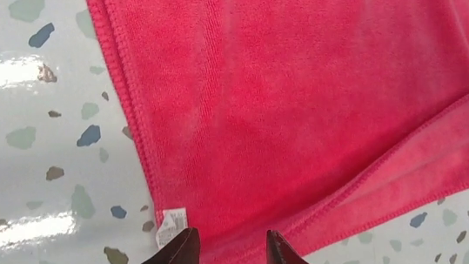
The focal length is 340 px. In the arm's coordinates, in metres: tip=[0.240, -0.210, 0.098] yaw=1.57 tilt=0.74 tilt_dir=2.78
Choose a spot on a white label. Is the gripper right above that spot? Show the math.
White label: pixel (176, 223)
Where the gripper would land: (197, 199)
Error right in the image ≈ -0.014 m
Error up in the image ≈ -0.015 m
Image right, in the arm's axes = (cos(yaw), sin(yaw)) = (cos(1.57), sin(1.57)) = (0.001, 1.000)
Image up, in the arm's axes = (-sin(yaw), cos(yaw)) = (-1.000, 0.001)
Move = error right · image right + error up · image up = -0.014 · (0.001, 1.000) + (-0.015) · (-1.000, 0.001) = (0.015, -0.014) m
Goal = tip + move = (0.240, -0.210) + (0.015, -0.014) = (0.255, -0.224) m
Distance to move = √(0.015² + (-0.014)²) = 0.021 m
Lined up (within 0.02 m)? 0.021 ≥ 0.02, so no
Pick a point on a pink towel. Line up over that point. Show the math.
Pink towel: pixel (311, 104)
Where the gripper would land: (197, 199)
Error right in the image ≈ 0.081 m
Error up in the image ≈ 0.064 m
Image right, in the arm's axes = (cos(yaw), sin(yaw)) = (cos(1.57), sin(1.57)) = (0.001, 1.000)
Image up, in the arm's axes = (-sin(yaw), cos(yaw)) = (-1.000, 0.001)
Move = error right · image right + error up · image up = 0.081 · (0.001, 1.000) + 0.064 · (-1.000, 0.001) = (-0.064, 0.081) m
Goal = tip + move = (0.240, -0.210) + (-0.064, 0.081) = (0.176, -0.129) m
Distance to move = √((-0.064)² + 0.081²) = 0.103 m
Lined up to begin with (within 0.02 m)? 0.103 ≥ 0.02, so no
